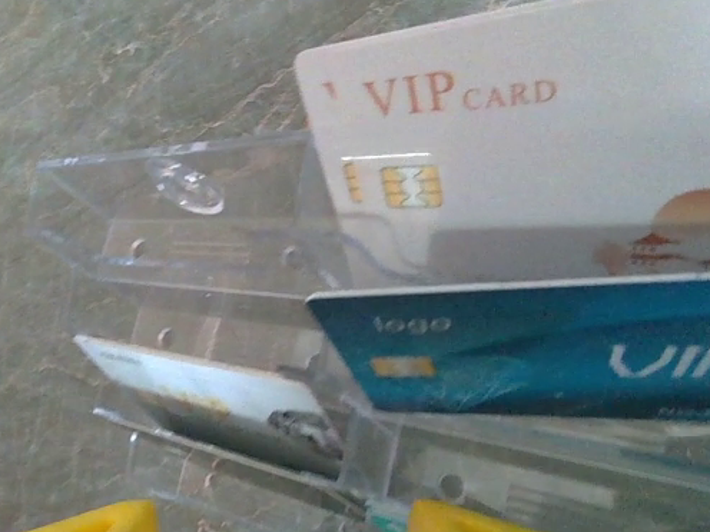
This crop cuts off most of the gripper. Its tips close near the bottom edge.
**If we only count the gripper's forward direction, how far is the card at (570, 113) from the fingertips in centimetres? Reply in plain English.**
Roughly 2.0 centimeters.

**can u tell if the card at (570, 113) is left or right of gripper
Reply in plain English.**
Looks like right.

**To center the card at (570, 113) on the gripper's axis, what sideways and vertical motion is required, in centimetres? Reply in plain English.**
Move 4.3 centimeters right and 6.3 centimeters up.

